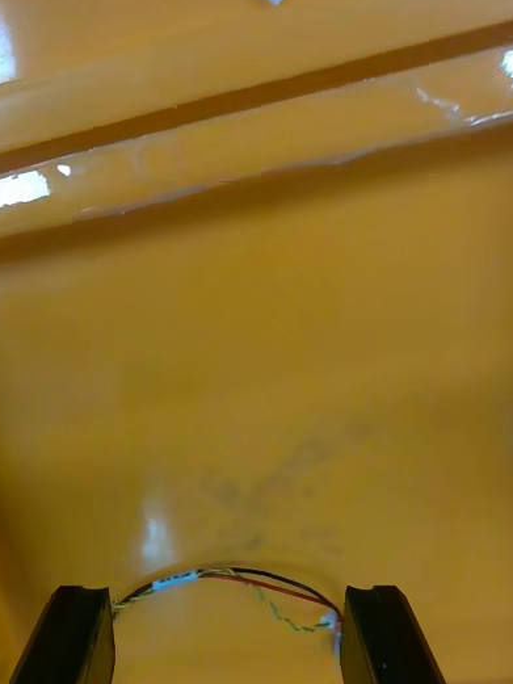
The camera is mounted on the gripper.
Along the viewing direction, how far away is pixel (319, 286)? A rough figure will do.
That's 20 cm.
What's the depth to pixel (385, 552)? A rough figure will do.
The camera is 24 cm from pixel (385, 552).
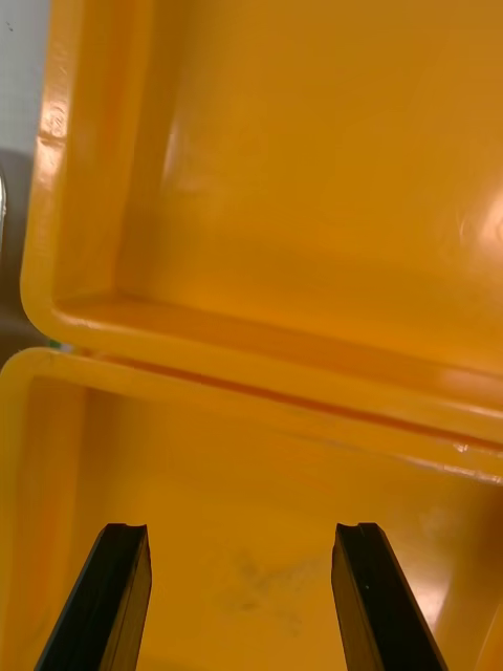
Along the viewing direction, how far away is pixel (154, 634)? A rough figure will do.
That's 31 cm.
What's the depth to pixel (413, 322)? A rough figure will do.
The camera is 25 cm from pixel (413, 322).
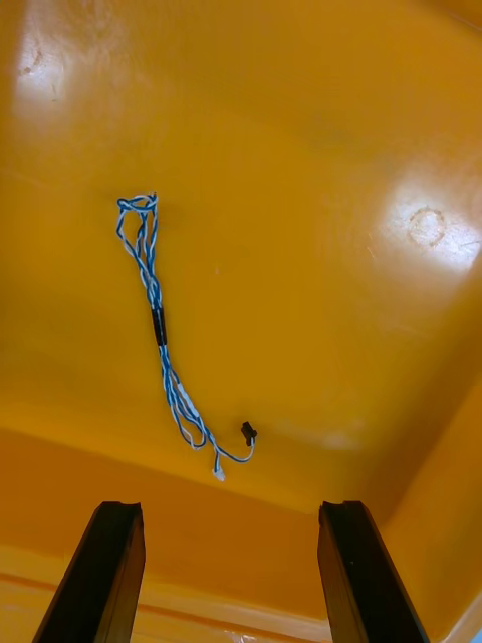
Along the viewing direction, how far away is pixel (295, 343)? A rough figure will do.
That's 21 cm.
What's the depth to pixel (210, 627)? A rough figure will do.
The camera is 19 cm from pixel (210, 627).
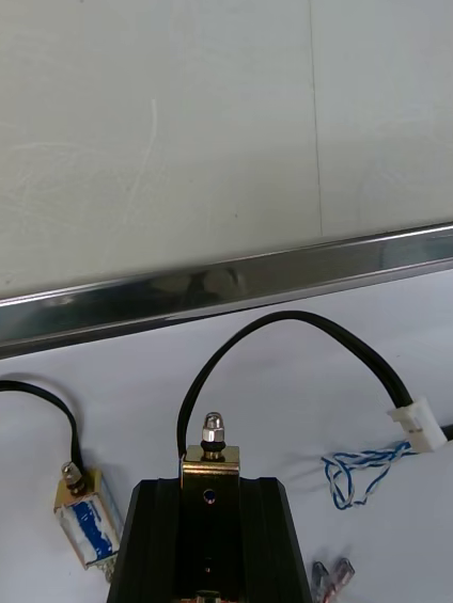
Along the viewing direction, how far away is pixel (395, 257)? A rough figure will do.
That's 17 cm.
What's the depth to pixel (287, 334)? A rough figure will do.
The camera is 16 cm from pixel (287, 334).
